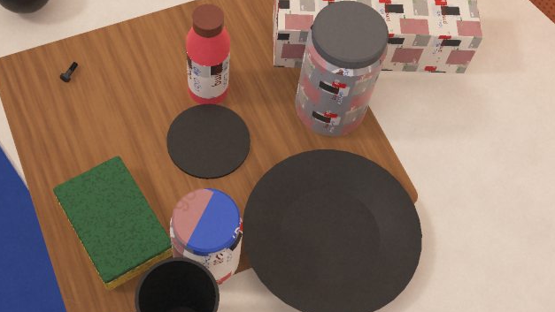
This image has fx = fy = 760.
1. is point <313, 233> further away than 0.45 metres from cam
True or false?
true
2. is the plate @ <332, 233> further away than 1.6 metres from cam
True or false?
false
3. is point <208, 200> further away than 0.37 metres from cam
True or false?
true
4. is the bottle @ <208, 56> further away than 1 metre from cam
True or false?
false
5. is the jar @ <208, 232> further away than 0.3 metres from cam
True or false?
true
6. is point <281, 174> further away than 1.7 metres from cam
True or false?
false
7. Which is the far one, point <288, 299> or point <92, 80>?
point <92, 80>
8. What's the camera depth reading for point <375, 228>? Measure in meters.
0.758 metres
